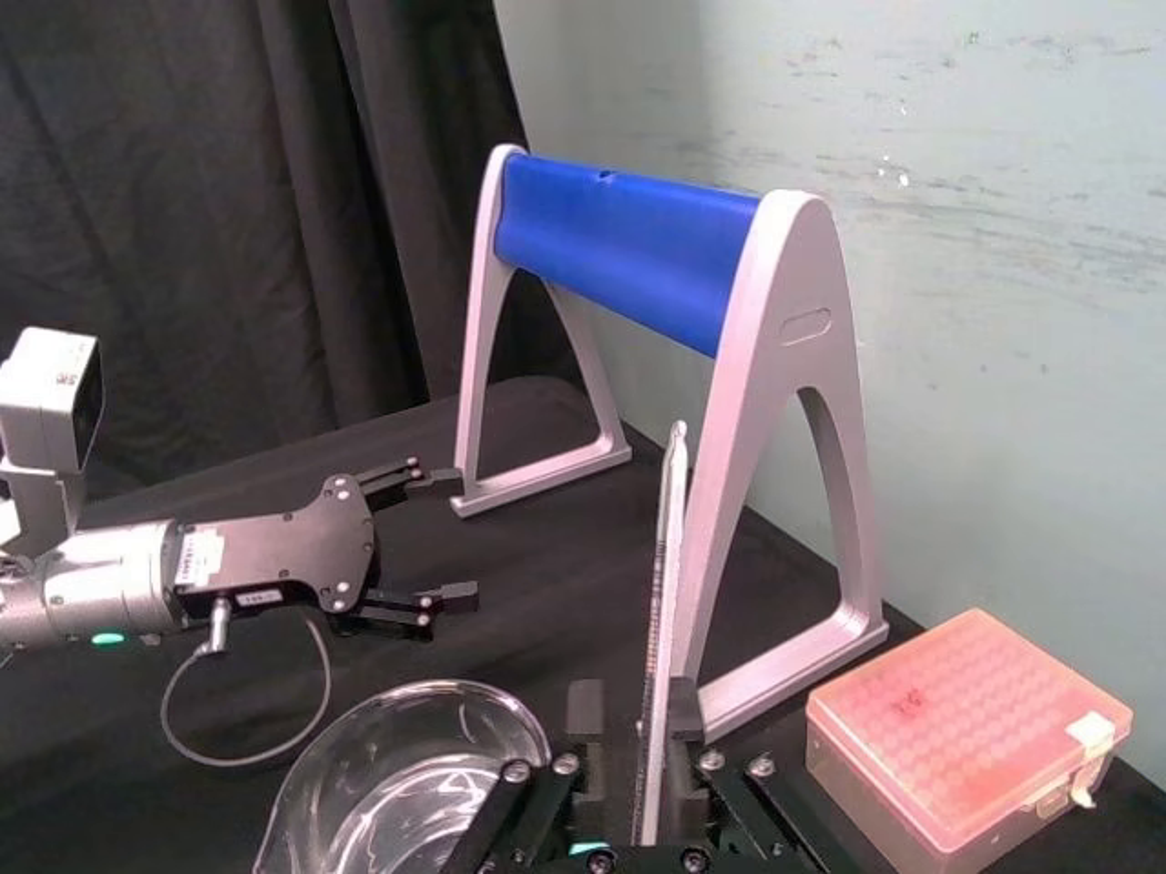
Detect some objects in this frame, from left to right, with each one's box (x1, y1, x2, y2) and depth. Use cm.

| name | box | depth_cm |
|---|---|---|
| clear glass bowl | [253, 681, 550, 874] | 27.9 |
| blue and white stand | [452, 146, 887, 741] | 27.5 |
| pink plastic box | [807, 610, 1131, 874] | 30.5 |

